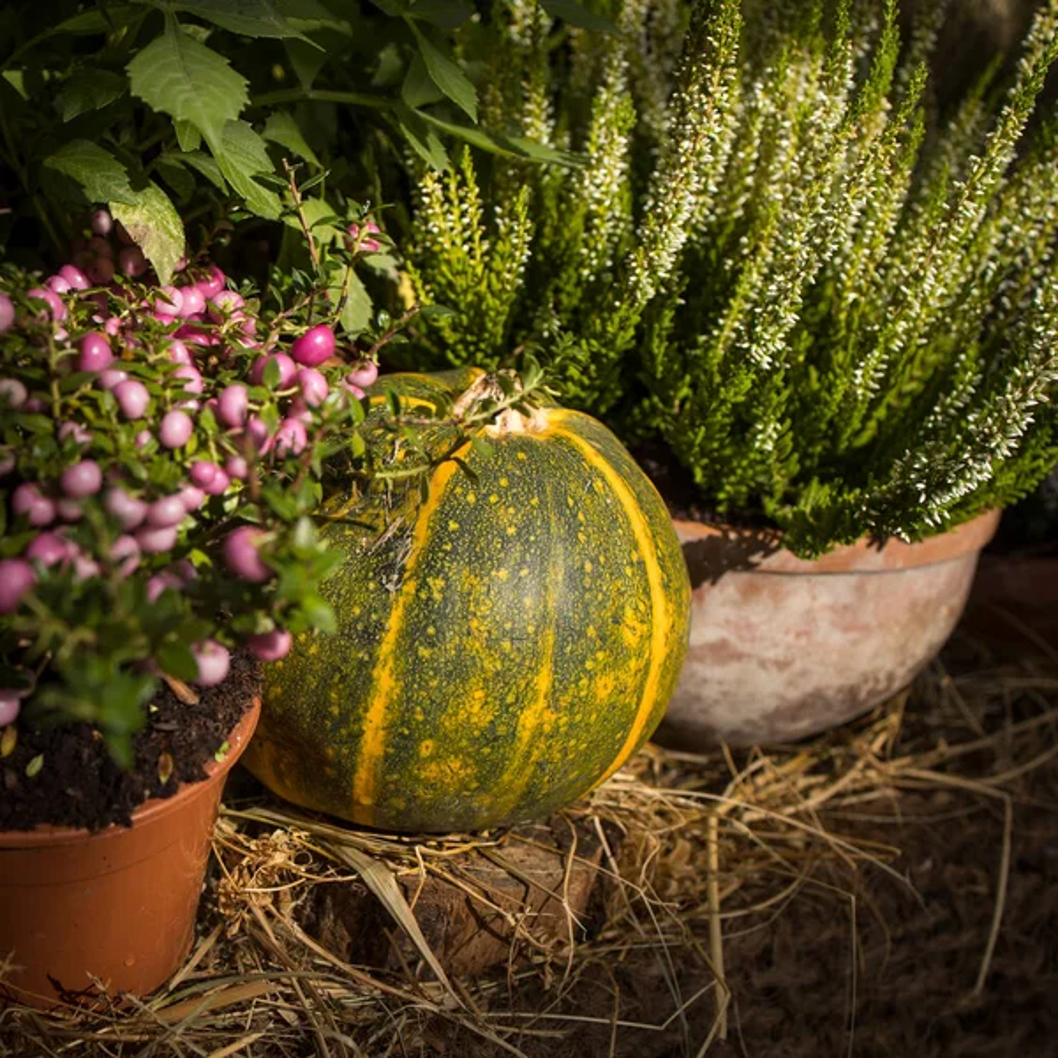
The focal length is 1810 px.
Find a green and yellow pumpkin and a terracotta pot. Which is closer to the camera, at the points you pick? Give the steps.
Green and yellow pumpkin: at (485, 637), depth ≈ 81.6 cm
Terracotta pot: at (808, 628), depth ≈ 101.4 cm
Comparison: 81.6 < 101.4
Closer to the camera: green and yellow pumpkin
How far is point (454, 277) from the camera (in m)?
0.950
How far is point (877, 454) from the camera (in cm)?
99.9
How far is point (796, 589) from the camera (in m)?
1.001
